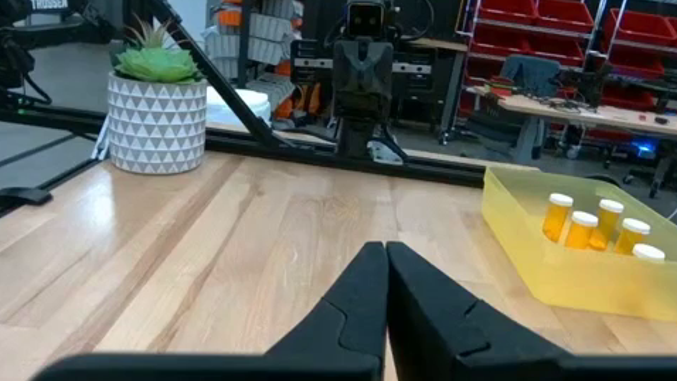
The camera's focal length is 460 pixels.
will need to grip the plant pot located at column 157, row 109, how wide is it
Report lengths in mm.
124 mm

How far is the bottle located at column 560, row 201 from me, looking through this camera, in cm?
56 cm

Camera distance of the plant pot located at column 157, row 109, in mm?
592 mm

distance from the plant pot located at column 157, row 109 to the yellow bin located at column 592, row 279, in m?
0.53 m

